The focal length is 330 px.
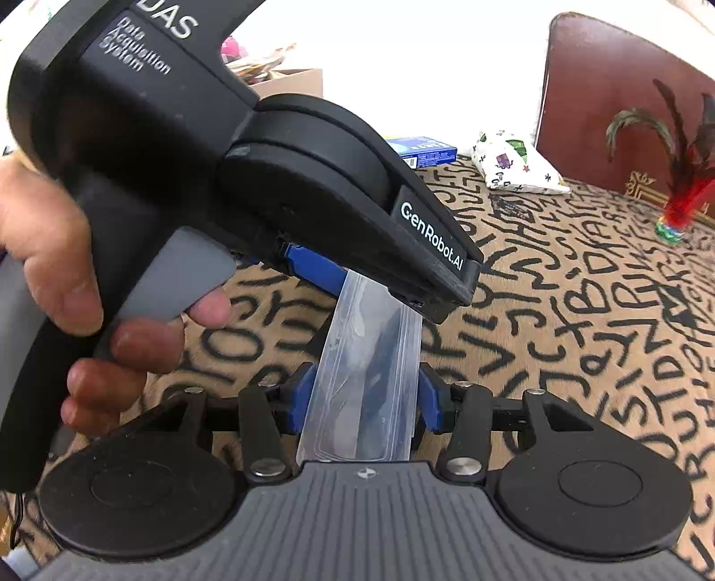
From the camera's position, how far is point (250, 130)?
0.061 m

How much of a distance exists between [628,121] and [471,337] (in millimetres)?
353

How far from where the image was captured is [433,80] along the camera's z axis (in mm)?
404

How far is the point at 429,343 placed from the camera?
185 millimetres

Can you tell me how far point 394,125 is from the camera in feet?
1.540

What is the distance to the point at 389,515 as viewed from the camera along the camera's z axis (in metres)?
0.046

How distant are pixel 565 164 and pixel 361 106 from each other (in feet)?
1.045

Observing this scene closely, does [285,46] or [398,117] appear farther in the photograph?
[398,117]

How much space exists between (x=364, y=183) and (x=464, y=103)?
0.450 meters

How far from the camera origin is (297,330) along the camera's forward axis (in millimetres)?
189

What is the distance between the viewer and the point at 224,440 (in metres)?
0.137

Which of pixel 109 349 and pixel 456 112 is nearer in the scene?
pixel 109 349

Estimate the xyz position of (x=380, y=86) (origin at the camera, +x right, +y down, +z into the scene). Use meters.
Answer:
(0.021, -0.311, 0.435)

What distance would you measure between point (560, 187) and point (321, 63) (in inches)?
15.57

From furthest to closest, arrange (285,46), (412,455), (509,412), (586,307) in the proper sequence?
(285,46)
(586,307)
(412,455)
(509,412)

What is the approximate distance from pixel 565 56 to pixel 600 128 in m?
0.111

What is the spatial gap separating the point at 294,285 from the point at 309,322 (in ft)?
0.113

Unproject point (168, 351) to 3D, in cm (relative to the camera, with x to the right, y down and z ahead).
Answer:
(-6.1, 1.8, 8.9)

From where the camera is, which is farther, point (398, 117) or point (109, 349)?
point (398, 117)

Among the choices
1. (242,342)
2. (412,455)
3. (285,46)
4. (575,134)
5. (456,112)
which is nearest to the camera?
(412,455)

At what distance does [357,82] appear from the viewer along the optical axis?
439 mm

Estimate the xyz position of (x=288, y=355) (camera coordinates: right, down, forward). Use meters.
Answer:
(-0.043, 0.034, 0.175)

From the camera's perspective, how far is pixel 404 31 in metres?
0.366
